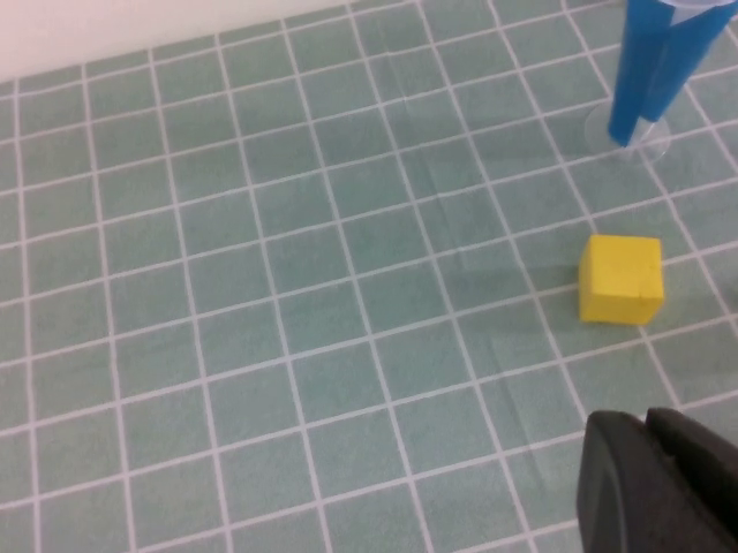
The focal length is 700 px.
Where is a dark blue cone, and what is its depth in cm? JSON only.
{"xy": [656, 63], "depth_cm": 37.4}
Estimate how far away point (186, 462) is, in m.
0.386
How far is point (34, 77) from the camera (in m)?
0.526
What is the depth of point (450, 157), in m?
0.467
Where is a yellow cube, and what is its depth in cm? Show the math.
Location: (622, 280)
Endpoints: (621, 236), (621, 324)
Size in the image = 324 − 236 = 88 px
Physical size ≈ 5.1 cm
Distance = focal length × physical size / size in the image = 700 × 5.1 / 88 = 40.6 cm
